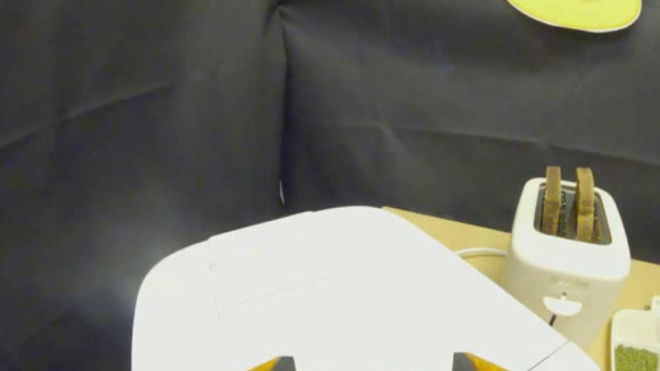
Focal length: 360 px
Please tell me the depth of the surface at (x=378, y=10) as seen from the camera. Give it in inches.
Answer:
~28.1 inches
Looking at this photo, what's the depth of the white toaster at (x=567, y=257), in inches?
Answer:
~11.1 inches
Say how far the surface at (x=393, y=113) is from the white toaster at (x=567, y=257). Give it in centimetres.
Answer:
~57.5 centimetres
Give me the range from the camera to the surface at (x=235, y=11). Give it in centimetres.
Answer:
~78.7 centimetres
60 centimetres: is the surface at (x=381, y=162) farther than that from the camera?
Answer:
yes
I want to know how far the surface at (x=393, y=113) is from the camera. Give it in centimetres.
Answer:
~78.2 centimetres
